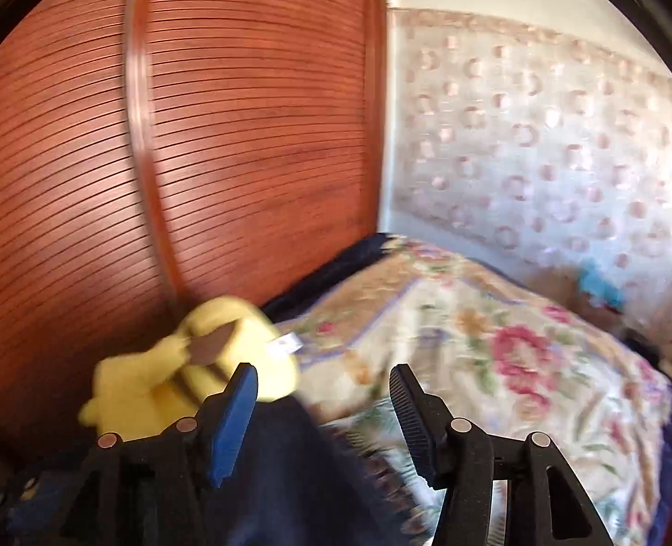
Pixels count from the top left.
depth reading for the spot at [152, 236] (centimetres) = 43.4
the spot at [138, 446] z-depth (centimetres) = 5.7
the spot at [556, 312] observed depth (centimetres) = 74.9
